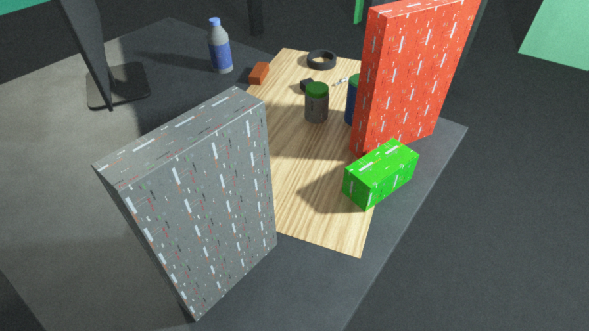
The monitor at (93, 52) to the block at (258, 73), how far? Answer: approximately 0.425 metres
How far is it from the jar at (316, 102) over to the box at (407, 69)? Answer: approximately 0.241 metres
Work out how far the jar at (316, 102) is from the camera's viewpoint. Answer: approximately 0.810 metres
